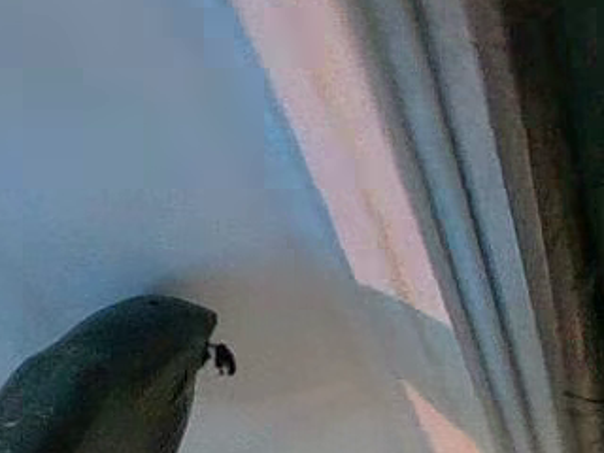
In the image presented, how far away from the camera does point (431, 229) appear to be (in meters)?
0.087

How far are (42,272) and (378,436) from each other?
63 mm

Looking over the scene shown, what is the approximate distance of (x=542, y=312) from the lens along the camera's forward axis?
8.9cm

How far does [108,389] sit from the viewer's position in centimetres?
7.5

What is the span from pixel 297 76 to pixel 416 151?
1.6cm

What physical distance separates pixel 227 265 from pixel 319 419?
34mm

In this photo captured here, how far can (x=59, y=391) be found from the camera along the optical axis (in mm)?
71

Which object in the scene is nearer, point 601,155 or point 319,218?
point 601,155

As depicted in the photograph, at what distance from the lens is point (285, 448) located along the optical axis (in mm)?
121

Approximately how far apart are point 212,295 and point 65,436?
3.8cm

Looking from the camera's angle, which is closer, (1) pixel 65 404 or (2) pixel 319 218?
(1) pixel 65 404

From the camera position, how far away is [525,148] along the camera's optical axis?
76 mm

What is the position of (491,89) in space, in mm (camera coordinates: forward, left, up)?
(72, -18, 13)

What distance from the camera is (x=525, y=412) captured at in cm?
10.1

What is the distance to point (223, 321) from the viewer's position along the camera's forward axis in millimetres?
106

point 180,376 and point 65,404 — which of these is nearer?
point 65,404

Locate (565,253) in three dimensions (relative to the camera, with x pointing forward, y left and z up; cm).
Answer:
(8.4, -3.0, -0.3)

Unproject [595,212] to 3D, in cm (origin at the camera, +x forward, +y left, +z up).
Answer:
(8.1, -3.2, 0.2)

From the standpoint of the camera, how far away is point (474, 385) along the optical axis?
0.101m

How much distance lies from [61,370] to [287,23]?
4.1cm
